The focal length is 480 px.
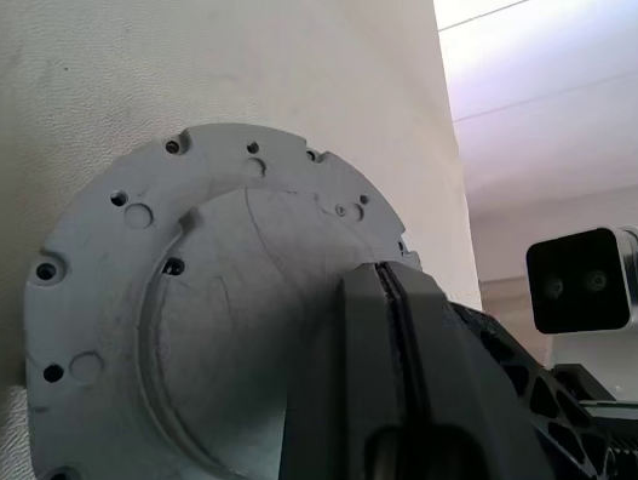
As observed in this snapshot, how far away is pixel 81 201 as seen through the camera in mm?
88

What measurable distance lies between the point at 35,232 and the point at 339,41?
24.1cm

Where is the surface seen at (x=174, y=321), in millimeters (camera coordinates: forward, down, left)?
(88, 15, 26)

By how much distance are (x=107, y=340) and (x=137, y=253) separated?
0.054 feet

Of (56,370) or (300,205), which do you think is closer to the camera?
(56,370)

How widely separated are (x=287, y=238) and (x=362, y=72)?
10.20 inches

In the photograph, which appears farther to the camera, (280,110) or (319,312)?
(280,110)

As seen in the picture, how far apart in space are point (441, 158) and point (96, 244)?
46.6cm

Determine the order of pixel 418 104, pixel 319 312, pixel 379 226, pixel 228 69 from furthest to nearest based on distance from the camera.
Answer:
pixel 418 104
pixel 228 69
pixel 379 226
pixel 319 312

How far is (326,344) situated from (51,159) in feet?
0.271

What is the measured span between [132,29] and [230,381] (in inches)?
4.36

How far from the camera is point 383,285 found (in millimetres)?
89

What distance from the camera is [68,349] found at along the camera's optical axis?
80 millimetres

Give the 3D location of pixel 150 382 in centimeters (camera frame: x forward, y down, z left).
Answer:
(8.5, 2.5, 3.0)

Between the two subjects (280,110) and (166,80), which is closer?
(166,80)

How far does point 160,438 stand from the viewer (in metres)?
0.085

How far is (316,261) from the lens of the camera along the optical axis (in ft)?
0.344

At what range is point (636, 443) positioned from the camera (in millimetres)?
122

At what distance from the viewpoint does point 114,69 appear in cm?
13.3

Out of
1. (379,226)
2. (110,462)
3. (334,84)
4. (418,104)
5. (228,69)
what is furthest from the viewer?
(418,104)

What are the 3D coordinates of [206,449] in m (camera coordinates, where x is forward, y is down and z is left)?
(0.087, 0.038, 0.020)

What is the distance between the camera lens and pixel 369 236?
0.122m

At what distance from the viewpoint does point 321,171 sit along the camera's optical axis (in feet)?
0.397
